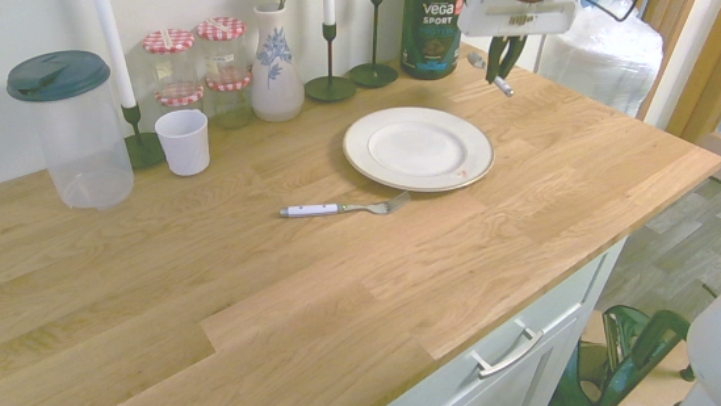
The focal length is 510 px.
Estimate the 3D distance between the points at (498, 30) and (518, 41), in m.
0.054
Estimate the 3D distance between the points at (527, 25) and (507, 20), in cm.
4.0
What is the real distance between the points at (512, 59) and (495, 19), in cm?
10.1
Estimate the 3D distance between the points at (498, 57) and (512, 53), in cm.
2.6
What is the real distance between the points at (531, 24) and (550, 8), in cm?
3.7
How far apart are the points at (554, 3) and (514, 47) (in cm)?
9.1
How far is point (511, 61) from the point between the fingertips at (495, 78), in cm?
4.4
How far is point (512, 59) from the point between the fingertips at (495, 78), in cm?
4.7
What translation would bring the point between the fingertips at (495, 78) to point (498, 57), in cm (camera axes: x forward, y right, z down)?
-4.4, -1.1, -2.8
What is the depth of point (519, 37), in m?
0.868
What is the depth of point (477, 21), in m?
0.824
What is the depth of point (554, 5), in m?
0.835
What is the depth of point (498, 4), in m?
0.813
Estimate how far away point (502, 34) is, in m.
0.858
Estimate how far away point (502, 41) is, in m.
0.867
